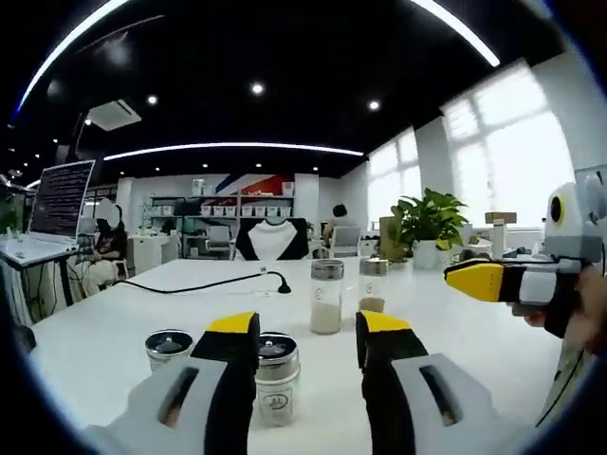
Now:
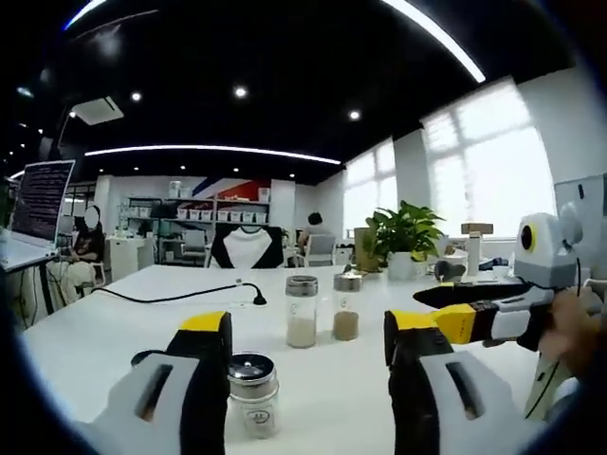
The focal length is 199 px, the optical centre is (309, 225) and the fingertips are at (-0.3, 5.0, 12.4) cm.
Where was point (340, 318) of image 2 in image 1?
[365, 305]
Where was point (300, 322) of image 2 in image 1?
[324, 308]
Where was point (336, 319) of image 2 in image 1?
[361, 306]
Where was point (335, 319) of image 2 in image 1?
[360, 306]
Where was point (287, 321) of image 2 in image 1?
[312, 307]
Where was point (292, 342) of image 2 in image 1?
[316, 329]
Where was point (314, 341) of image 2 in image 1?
[339, 328]
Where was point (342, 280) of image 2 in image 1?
[369, 263]
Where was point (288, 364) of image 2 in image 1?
[312, 350]
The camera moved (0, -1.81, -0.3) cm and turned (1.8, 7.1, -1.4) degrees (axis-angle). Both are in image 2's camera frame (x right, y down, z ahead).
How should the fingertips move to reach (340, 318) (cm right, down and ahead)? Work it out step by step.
Same point in image 1: (365, 305)
Lens distortion: small
With the camera's turn undone = (365, 305) rotated by (-1.8, -7.1, 1.4) degrees = (338, 311)
Shift in y = 311 − 318 = -7 px, too small to triangulate
Estimated depth ≈ 32.9 cm
Right of the camera ≈ 5.5 cm
Down from the camera ≈ 16.9 cm
Offset = (right, down, depth) − fingertips = (5.5, 16.9, 32.9) − (-0.3, 5.0, 12.4) = (5.8, 11.9, 20.5) cm
Is that point where the fingertips would close? no
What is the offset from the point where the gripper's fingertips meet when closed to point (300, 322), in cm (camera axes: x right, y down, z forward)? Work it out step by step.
Same point in image 1: (324, 308)
Lens distortion: small
With the camera's turn undone = (324, 308) rotated by (-1.8, -7.1, 1.4) degrees = (297, 315)
Shift in y = 315 − 322 = -7 px, too small to triangulate
Estimated depth ≈ 29.8 cm
Right of the camera ≈ -1.5 cm
Down from the camera ≈ 15.9 cm
Offset = (right, down, depth) − fingertips = (-1.5, 15.9, 29.8) − (-0.3, 5.0, 12.4) = (-1.2, 10.9, 17.4) cm
Is that point where the fingertips would close? no
